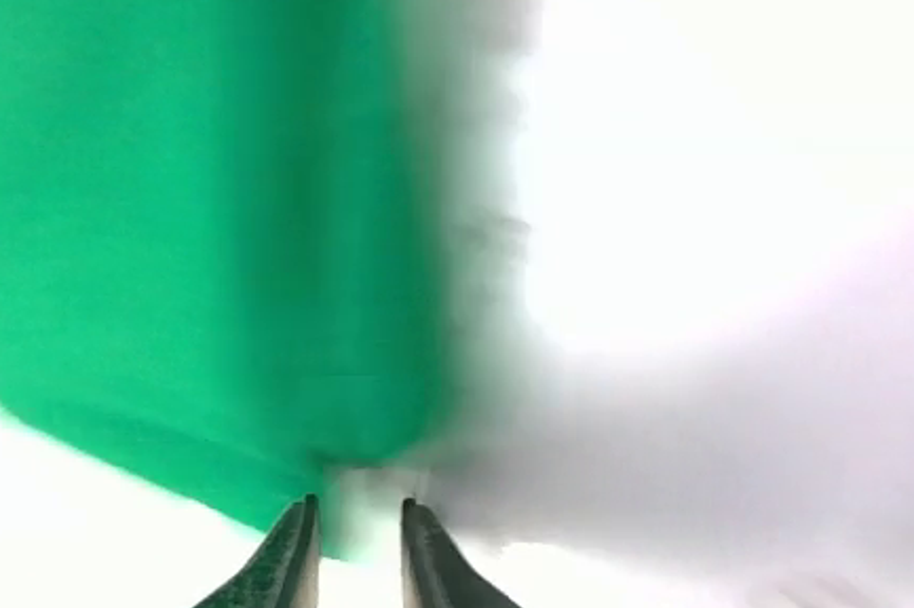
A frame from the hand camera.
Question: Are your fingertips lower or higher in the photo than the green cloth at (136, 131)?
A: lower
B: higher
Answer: A

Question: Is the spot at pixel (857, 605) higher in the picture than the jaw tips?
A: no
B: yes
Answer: A

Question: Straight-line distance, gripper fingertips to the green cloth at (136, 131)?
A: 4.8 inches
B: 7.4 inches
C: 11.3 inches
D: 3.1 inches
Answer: D

